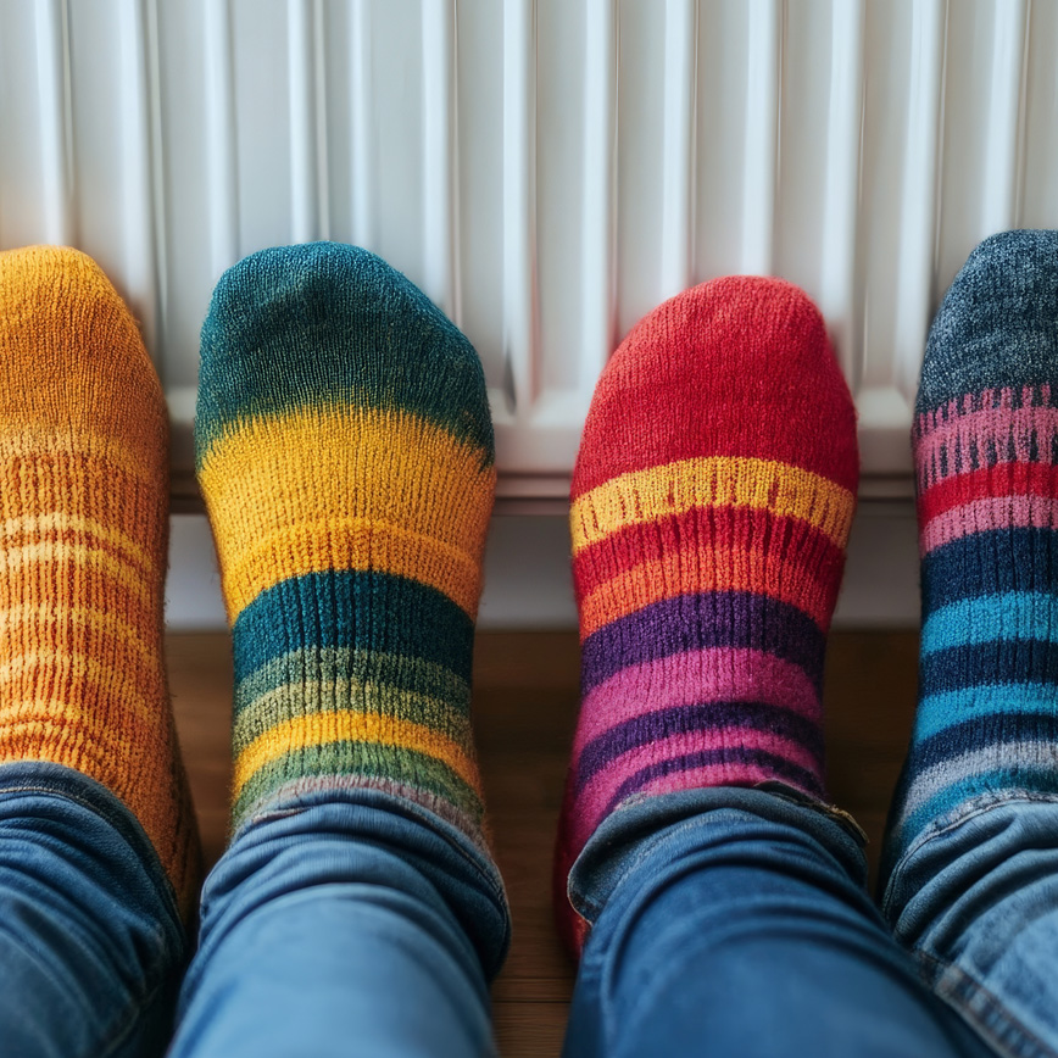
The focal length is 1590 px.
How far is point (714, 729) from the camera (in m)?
0.496
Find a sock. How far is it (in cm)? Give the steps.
Pixel: (707, 555)
Opposite edges: (575, 945), (751, 282)
Size in the image = sqrt((751 - 575)^2 + (945 - 282)^2) = 686 px
Real size: about 23.3 cm
Distance = focal length * real size / size in the image = 1590 * 23.3 / 686 = 54.0 cm
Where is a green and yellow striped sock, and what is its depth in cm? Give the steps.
Pixel: (346, 525)
Opposite edges: (322, 243), (366, 784)
Size in the image = sqrt((366 - 322)^2 + (784 - 243)^2) = 543 px
Real size: about 18.3 cm
Distance = focal length * real size / size in the image = 1590 * 18.3 / 543 = 53.6 cm
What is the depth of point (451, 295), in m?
0.533
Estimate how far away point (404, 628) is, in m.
0.519
